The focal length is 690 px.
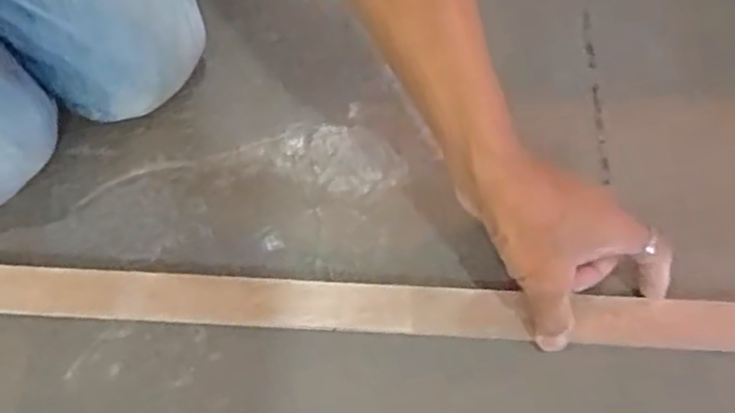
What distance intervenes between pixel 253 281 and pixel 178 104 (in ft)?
0.496

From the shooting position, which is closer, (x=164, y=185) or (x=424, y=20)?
(x=424, y=20)

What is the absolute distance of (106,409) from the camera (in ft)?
1.355

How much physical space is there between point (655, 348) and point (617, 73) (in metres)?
0.212

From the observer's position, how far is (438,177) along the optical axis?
51.8cm

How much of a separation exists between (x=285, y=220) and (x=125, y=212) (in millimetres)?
112

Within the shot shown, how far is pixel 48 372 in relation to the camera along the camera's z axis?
41.7cm

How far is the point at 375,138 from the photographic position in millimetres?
522

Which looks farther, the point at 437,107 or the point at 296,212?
the point at 296,212

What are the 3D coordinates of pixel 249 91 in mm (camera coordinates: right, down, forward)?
(-91, -87, 519)

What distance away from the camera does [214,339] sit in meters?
0.439

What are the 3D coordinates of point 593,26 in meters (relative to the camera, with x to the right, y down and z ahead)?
(0.170, -0.139, 0.583)

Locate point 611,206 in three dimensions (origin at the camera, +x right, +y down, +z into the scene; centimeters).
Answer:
(14.2, 0.1, 44.3)

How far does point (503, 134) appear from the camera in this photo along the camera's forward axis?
37.7 centimetres

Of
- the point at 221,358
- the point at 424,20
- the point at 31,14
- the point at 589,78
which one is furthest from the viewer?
the point at 589,78

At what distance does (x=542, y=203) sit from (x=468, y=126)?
6.8cm

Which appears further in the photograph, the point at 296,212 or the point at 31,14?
the point at 296,212

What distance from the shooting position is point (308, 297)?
45.2 centimetres

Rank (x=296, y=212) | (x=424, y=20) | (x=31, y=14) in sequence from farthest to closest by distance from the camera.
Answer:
(x=296, y=212)
(x=31, y=14)
(x=424, y=20)

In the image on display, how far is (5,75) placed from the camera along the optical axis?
15.51 inches

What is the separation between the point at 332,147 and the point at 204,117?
0.097m

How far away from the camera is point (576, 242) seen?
16.26 inches

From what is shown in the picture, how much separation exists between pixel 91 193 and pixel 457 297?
0.855 feet
